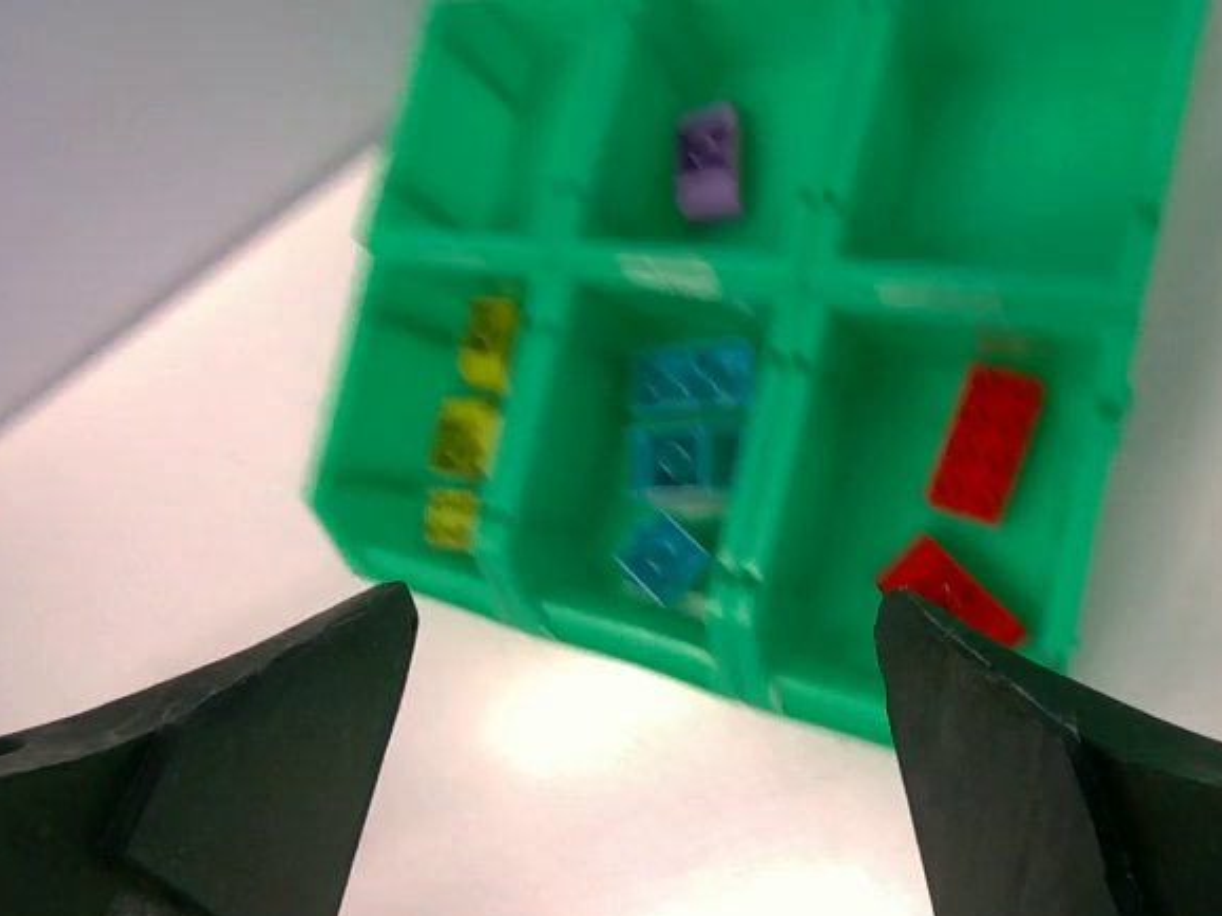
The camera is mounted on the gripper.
<question>When a scanner sweeps this picture from top to bottom, does it reach the purple lego near [708, 131] earlier than the blue lego near [665, 560]?
a: yes
b: no</question>
<answer>a</answer>
<question>For a loop over y counting down from height-1 in top-left-origin pixel coordinates, which is reached first, the purple lego near [708, 131] or the blue lego near [665, 560]?
a: the blue lego
b: the purple lego</question>
<answer>a</answer>
